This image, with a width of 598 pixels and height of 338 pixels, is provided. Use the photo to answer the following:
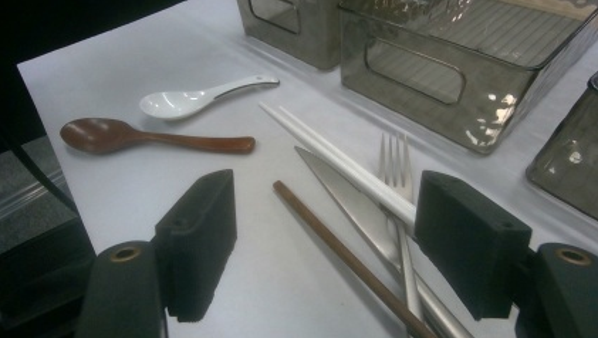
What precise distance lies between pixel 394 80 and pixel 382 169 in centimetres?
7.5

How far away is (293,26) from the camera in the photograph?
31.5cm

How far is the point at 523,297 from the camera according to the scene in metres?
0.065

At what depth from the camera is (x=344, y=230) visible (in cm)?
20.7

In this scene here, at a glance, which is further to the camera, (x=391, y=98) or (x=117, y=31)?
(x=117, y=31)

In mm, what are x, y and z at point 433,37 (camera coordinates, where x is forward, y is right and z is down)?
(203, 89, -87)

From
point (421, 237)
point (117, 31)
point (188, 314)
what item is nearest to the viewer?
point (188, 314)

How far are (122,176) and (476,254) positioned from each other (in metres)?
0.267

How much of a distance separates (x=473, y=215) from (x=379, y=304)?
122mm

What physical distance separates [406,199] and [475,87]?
8.6 cm

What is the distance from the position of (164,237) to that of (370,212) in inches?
6.44

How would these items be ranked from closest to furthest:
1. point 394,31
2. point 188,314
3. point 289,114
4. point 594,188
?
point 188,314, point 594,188, point 394,31, point 289,114

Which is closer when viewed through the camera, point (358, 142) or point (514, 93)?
point (514, 93)

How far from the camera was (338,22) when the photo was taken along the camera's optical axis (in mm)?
290

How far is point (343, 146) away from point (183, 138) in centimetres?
13.8

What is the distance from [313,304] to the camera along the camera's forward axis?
0.179 meters

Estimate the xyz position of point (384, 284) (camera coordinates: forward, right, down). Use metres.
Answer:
(0.181, 0.050, 0.068)

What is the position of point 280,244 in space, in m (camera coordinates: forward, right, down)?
(0.205, -0.012, 0.050)

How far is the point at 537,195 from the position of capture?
0.208m

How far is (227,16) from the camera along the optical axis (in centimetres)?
43.3

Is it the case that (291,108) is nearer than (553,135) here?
No

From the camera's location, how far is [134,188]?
25.0 centimetres

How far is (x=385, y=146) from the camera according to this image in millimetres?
250
